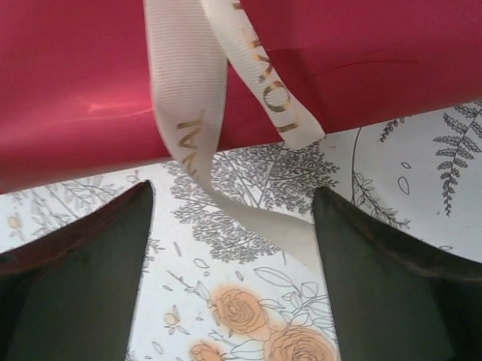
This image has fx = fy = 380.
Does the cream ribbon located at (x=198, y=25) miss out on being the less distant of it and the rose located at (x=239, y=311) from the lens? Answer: no
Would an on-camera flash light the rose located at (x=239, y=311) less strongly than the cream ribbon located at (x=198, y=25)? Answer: yes
